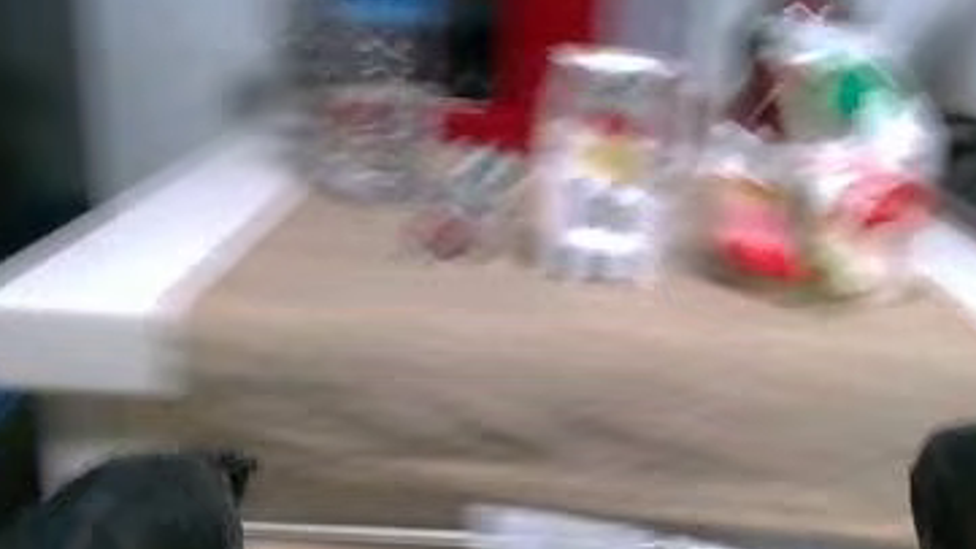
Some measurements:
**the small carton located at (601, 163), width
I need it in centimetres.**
6.5cm

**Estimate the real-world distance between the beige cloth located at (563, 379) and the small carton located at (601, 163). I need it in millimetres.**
107mm

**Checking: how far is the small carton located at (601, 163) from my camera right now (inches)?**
19.1in

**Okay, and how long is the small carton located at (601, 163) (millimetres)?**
104mm

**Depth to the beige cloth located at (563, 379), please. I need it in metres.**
0.437m

